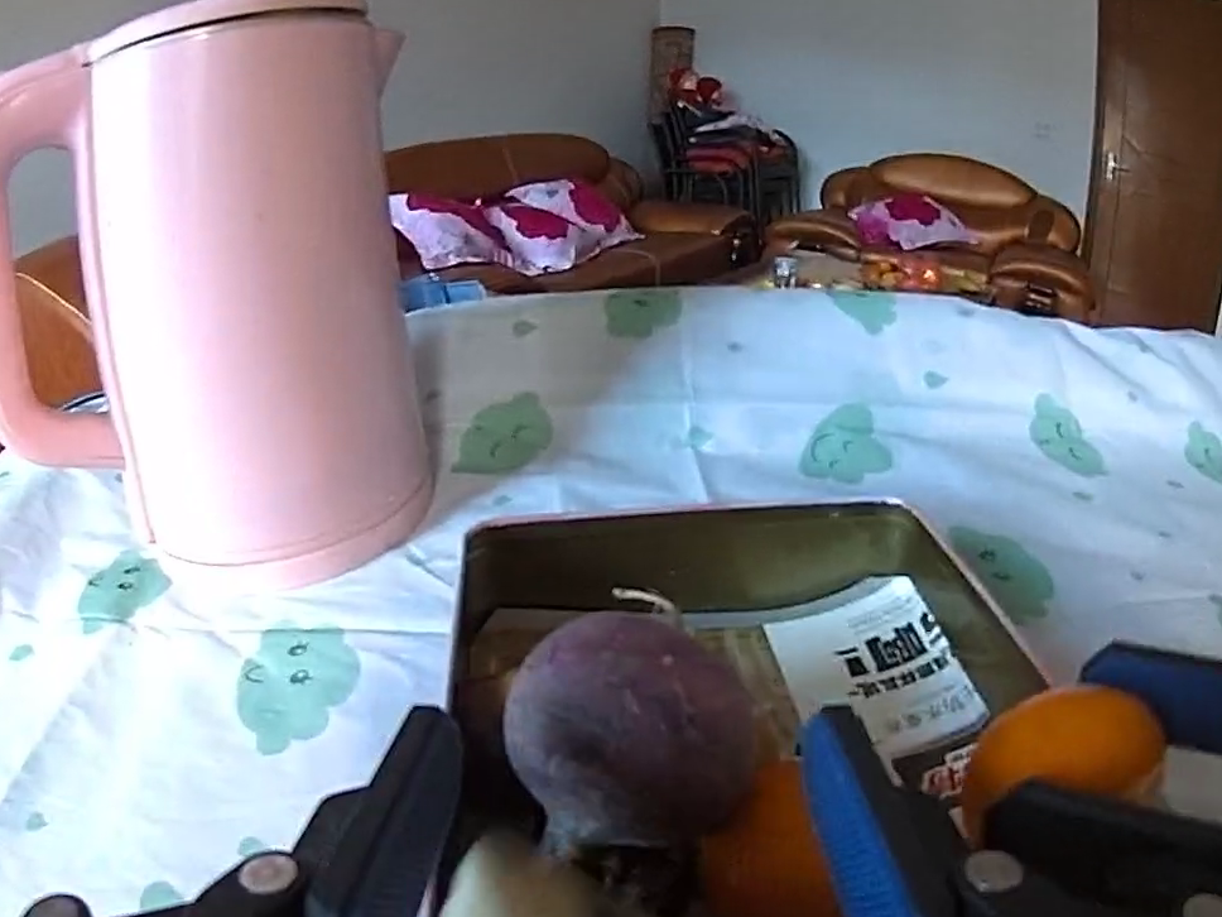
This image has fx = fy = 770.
1. Fingers open to 8 centimetres. Is the purple fruit @ (628,726) too wide for them? Yes or no?
No.
2. To be placed on the small oranges, does the purple fruit @ (628,726) have to go down or up in the frame?
Down.
